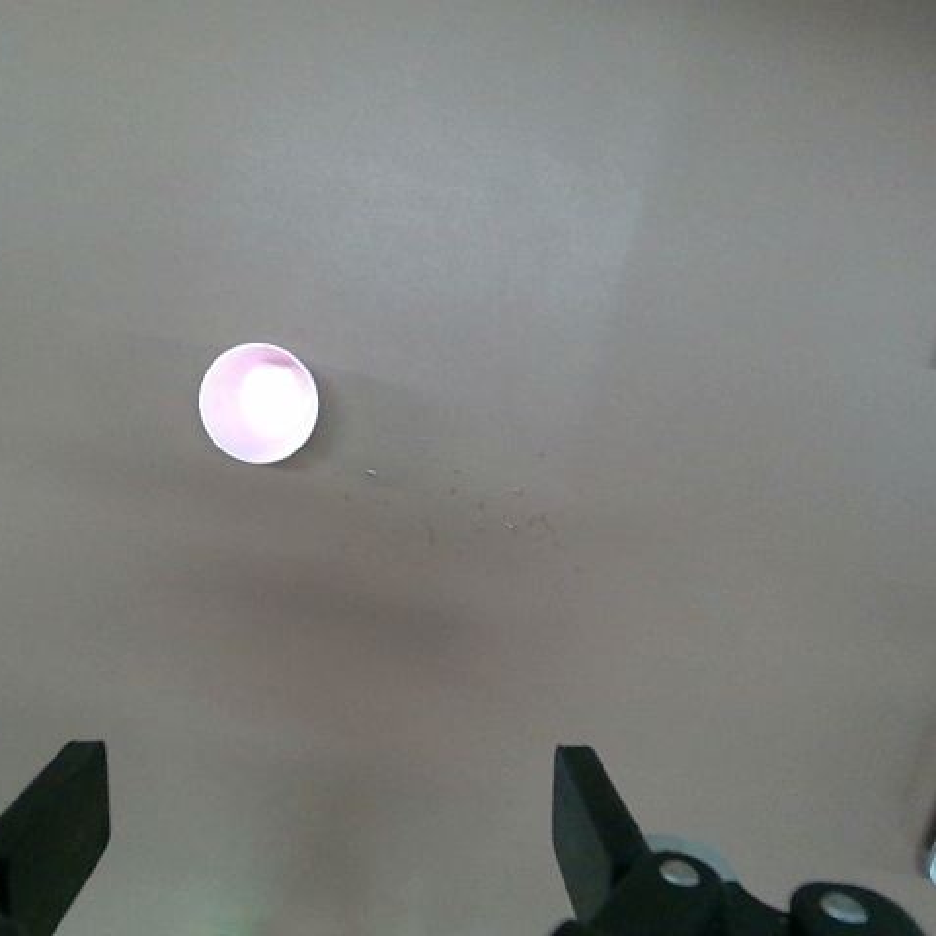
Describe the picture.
A camera near a dark gripper looks down at a mostly bare grey-brown surface with a round, pale pink, cup-like object left of centre and a few crumbs scattered near the middle.
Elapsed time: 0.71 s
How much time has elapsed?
The elapsed time is 0.71 s.
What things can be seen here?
A round pinkish-white object like a cup, some small specks of debris, two dark gripper fingers, and partly visible items at the right edge, all on a plain grey-brown surface.
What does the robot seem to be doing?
Possibly reaching for the round object
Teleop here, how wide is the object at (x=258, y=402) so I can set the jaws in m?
Approximately 0.084 m
